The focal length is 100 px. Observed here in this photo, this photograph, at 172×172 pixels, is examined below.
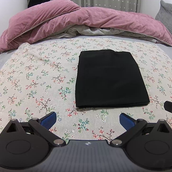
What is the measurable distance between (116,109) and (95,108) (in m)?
0.06

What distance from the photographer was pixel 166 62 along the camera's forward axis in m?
0.46

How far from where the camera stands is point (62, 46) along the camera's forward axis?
1.883ft

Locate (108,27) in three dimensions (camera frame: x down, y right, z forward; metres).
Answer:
(-0.435, 0.164, 0.626)

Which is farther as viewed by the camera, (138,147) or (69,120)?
(69,120)

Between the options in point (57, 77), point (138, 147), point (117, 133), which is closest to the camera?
point (138, 147)

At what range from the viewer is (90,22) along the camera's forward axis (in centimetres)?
61.0

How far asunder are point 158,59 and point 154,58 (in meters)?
0.03

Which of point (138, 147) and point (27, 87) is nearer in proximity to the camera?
point (138, 147)

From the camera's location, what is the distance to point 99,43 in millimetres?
575

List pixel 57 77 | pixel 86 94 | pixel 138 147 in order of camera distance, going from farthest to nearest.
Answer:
pixel 57 77
pixel 86 94
pixel 138 147

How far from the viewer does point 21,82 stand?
0.36m

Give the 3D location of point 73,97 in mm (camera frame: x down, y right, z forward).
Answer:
(36, -38, 308)

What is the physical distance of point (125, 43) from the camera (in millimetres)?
595

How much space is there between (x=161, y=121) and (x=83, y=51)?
1.498ft

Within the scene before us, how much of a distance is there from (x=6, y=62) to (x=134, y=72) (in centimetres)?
76.7

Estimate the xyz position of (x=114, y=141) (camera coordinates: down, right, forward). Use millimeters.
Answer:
(38, 20, 58)

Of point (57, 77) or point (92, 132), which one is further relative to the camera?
point (57, 77)

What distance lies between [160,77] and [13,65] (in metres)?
0.79

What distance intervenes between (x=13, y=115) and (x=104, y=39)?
658 mm

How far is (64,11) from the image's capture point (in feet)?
1.94

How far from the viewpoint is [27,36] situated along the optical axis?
2.089 feet

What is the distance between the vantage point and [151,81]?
13.71 inches
